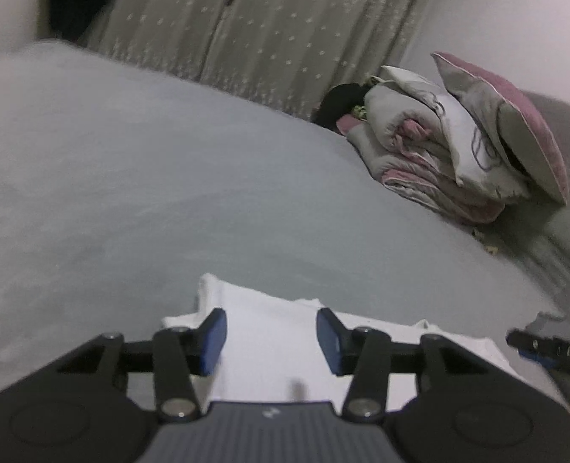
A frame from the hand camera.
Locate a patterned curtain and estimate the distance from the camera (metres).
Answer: (253, 13), 1.786 m
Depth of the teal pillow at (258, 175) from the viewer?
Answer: The camera can't see the teal pillow from here.
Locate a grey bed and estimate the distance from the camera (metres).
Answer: (147, 178), 0.345 m
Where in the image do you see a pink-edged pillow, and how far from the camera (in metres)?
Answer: (508, 123), 0.638 m
